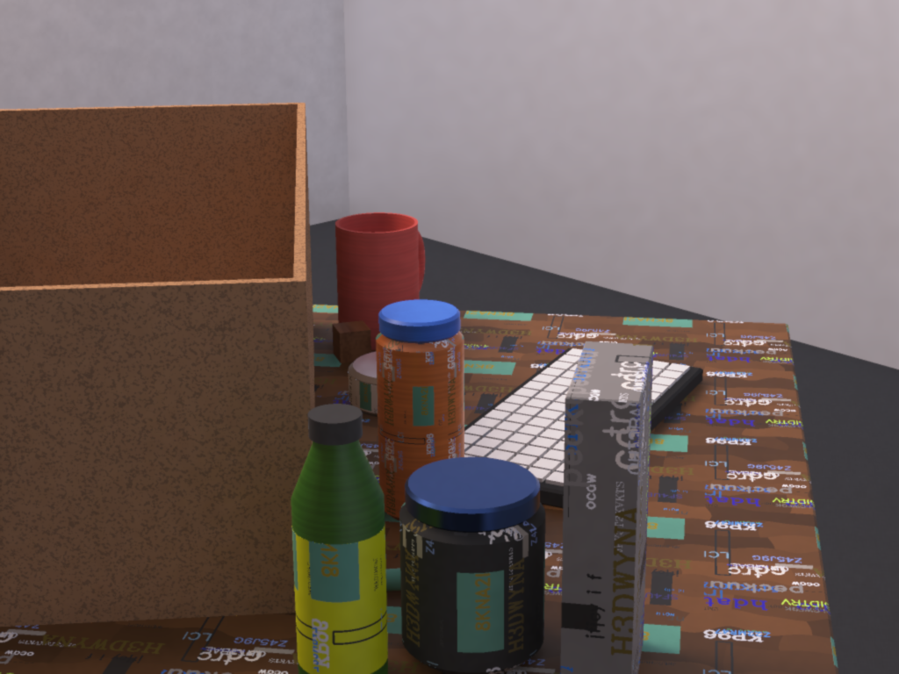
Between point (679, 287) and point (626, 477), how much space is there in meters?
3.798

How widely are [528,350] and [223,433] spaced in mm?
567

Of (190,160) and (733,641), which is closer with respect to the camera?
(733,641)

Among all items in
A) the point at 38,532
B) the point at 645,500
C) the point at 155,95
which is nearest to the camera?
the point at 645,500

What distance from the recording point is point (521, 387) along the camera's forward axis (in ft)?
4.455

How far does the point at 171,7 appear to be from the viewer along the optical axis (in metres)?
4.969

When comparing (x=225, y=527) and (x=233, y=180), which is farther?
(x=233, y=180)

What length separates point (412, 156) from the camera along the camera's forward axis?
5.338 m

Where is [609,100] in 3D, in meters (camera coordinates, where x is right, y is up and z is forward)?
(0.467, 0.690, 4.627)

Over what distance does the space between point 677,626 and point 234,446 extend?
11.70 inches

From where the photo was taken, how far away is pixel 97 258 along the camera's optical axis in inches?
60.31

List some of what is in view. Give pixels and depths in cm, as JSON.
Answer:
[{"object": "jar", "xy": [418, 391], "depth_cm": 109.5}, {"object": "cube", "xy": [350, 340], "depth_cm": 145.8}]

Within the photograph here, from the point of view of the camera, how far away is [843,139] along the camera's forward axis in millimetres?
4067

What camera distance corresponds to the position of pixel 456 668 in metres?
0.928

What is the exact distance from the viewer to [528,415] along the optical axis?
1.290 m

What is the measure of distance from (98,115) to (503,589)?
2.509 ft

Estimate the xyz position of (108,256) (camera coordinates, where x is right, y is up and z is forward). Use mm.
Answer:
(-330, 78, 1532)

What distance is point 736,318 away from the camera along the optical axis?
4.458 meters
